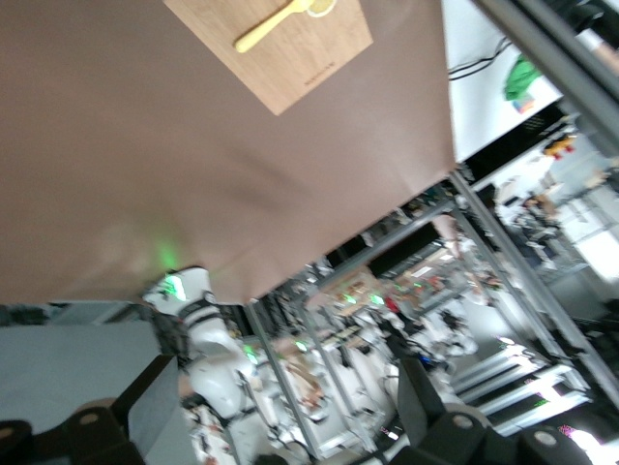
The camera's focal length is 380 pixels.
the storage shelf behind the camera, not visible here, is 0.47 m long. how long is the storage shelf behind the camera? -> the storage shelf is 0.47 m long.
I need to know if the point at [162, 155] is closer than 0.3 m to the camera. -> Nope
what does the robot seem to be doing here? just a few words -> working with items on a tabletop
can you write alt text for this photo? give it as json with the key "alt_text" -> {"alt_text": "tilted view from a gripper of a tabletop in a busy robotics lab, with a white robot arm and metal frames in the background"}
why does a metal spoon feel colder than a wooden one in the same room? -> metal conducts heat away from your hand faster than wood does.
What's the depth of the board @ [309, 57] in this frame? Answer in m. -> 0.686 m
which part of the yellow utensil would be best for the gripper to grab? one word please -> handle
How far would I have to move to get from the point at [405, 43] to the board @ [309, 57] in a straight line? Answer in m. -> 0.243 m
